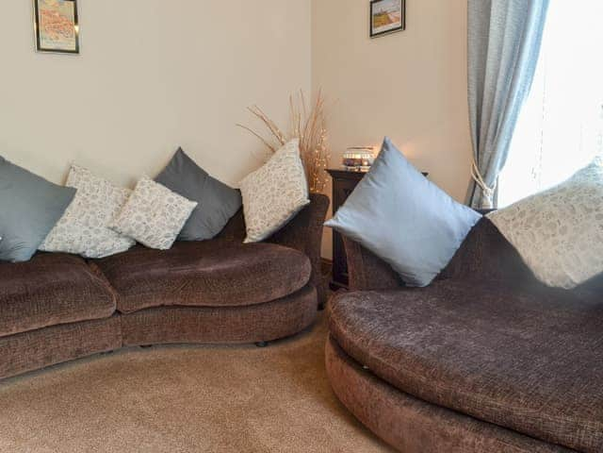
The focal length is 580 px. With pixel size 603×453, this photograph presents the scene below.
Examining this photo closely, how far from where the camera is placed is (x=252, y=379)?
2.51 meters

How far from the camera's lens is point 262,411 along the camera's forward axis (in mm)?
2238

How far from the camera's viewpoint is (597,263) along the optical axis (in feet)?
7.12

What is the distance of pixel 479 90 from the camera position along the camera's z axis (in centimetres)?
307

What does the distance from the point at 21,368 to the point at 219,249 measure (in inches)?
44.5

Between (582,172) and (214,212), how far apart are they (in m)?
2.06

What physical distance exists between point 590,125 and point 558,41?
0.45m

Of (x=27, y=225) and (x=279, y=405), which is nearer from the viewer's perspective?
(x=279, y=405)

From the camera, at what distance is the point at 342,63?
159 inches

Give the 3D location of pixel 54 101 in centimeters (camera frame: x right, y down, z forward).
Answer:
(-146, -74, 343)

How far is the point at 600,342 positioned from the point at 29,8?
3.30 metres

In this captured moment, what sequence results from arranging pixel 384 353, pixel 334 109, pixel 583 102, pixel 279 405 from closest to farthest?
1. pixel 384 353
2. pixel 279 405
3. pixel 583 102
4. pixel 334 109

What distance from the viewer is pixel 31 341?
2430 mm

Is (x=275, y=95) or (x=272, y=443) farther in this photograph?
(x=275, y=95)

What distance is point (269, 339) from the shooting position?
2852mm

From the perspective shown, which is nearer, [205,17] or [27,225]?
[27,225]

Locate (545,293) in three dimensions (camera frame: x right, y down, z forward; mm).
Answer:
(977, 269, 2320)

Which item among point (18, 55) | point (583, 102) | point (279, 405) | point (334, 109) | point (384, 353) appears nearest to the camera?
point (384, 353)

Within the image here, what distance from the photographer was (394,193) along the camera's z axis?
251 cm

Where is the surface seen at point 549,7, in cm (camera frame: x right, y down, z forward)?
(119, -105, 278)

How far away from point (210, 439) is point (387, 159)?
1.38 meters

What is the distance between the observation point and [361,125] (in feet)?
12.9

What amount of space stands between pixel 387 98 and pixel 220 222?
1.32 meters
